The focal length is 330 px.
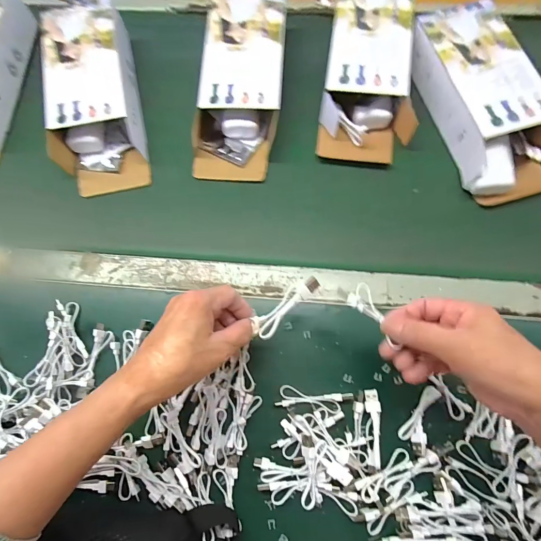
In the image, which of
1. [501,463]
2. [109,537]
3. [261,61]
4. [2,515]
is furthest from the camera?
[261,61]

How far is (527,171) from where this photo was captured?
0.454m

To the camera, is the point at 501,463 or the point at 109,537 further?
the point at 501,463

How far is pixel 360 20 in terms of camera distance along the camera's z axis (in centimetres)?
47.8

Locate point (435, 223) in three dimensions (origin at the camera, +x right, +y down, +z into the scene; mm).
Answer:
(208, -54, 455)

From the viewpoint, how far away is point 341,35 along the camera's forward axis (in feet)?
1.533

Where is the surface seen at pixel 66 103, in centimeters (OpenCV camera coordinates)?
(-25.3, -20.1, 41.6)

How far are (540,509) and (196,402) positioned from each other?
34.8 centimetres

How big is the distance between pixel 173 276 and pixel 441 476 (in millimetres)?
356

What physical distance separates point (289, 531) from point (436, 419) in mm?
191

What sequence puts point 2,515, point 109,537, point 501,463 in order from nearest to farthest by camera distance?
1. point 2,515
2. point 109,537
3. point 501,463

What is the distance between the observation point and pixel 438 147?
1.546 feet

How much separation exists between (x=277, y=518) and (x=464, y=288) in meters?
0.322

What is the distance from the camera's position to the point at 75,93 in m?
0.422

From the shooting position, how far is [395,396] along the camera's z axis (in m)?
0.347

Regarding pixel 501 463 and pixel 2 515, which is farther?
pixel 501 463

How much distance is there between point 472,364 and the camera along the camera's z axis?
244mm

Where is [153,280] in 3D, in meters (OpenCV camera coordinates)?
(-0.145, 0.015, 0.391)

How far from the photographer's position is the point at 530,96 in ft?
1.430

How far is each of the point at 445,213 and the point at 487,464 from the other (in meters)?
0.291

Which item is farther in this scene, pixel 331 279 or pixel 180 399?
pixel 331 279

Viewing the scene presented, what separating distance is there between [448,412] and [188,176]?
16.15 inches

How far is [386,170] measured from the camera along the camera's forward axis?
1.515 ft
